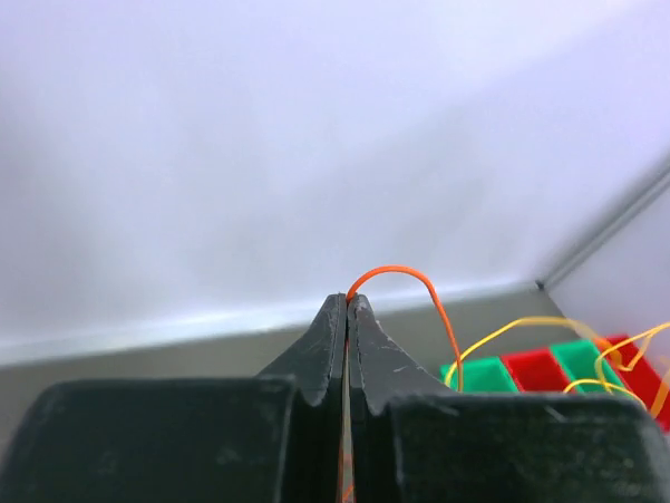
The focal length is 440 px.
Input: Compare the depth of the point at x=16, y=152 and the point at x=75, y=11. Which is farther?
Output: the point at x=16, y=152
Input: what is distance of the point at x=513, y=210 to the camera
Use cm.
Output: 72.0 cm
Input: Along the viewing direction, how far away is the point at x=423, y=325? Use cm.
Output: 77.6 cm
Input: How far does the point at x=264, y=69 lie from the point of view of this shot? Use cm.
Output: 37.1 cm
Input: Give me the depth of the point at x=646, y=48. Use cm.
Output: 52.2 cm
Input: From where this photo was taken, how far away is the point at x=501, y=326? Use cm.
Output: 84.9 cm
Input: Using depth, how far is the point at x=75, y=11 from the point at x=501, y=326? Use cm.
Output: 81.1 cm
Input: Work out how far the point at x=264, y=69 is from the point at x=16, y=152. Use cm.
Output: 21.0 cm
